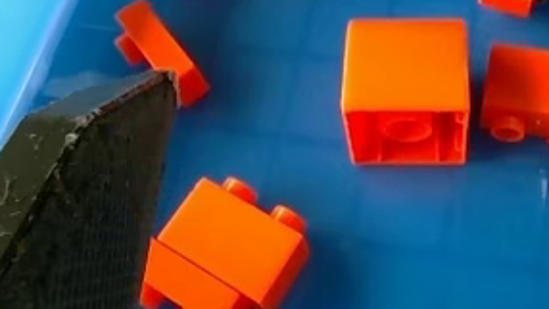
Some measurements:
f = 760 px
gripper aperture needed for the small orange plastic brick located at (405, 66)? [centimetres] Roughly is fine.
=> 3
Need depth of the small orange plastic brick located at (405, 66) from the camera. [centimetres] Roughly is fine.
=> 18
